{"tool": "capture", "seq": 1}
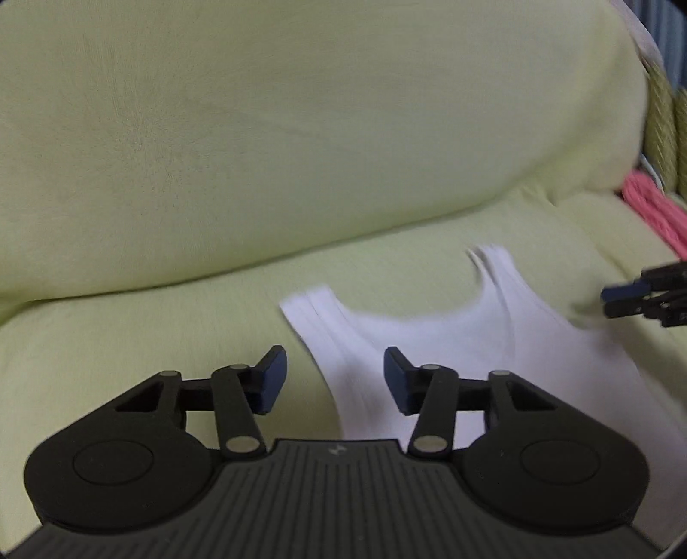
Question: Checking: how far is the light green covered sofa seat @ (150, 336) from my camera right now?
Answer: 9.4 inches.

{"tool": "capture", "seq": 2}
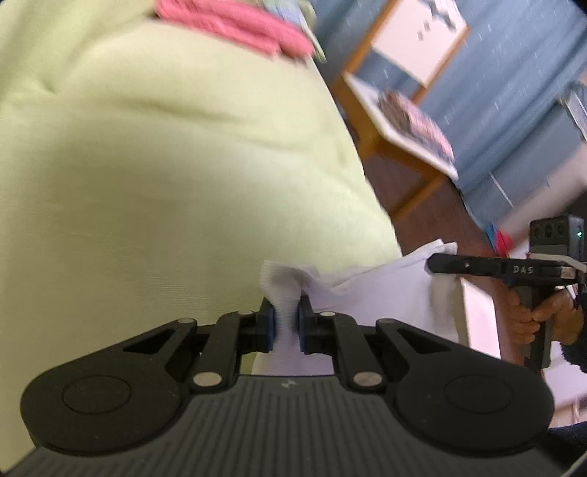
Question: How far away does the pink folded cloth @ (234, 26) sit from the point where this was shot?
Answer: 20.0 inches.

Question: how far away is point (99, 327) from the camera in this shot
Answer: 6.3 inches.

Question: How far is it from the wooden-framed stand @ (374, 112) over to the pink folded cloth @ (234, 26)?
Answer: 18.4 inches.

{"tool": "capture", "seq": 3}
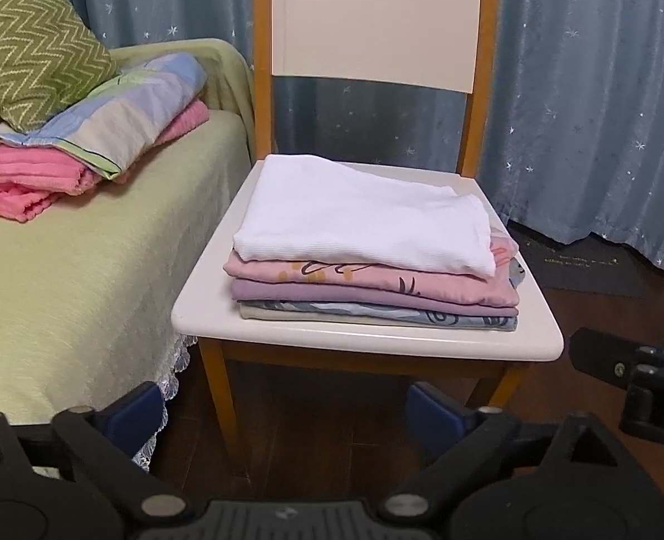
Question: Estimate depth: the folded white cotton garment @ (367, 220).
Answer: 13.9 inches.

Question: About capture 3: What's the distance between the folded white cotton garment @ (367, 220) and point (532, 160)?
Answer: 37.5 inches.

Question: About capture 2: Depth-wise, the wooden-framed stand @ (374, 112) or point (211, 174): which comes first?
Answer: Point (211, 174).

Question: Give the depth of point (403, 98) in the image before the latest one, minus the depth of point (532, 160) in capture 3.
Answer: -13.6 inches.

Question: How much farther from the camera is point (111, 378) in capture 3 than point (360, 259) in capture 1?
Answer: 3.5 inches.

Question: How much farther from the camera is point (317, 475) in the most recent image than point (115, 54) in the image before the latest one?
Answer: 12.4 inches.

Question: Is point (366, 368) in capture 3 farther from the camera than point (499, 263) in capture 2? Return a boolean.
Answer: True

